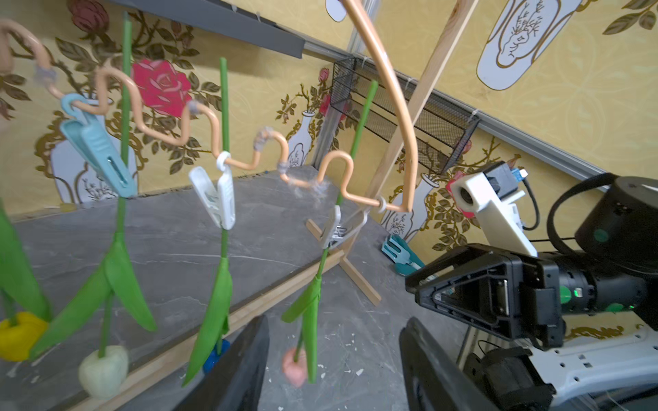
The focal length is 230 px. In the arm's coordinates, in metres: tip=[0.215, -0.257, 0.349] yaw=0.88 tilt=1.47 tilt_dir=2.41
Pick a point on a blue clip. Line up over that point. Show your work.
Blue clip: pixel (87, 136)
Spot straight below the gripper: below the picture
Offset right in the picture ≈ -0.172 m
Offset up in the picture ≈ 0.103 m
Picture right, in the arm's axes = (cos(yaw), sin(yaw)) = (cos(0.88), sin(0.88)) = (0.637, 0.771)
Picture up, in the arm's axes = (-sin(yaw), cos(yaw)) = (-0.771, 0.637)
Move = offset right · picture right + offset up · picture up = -0.172 · (0.637, 0.771) + 0.103 · (-0.771, 0.637) = (-0.189, -0.067) m
Target = tip + move = (0.215, -0.257) + (-0.189, -0.067) = (0.026, -0.324) m
Length of the move = √((-0.189)² + (-0.067)²) = 0.201 m
Already lined up (within 0.02 m)? 0.201 ≥ 0.02, so no
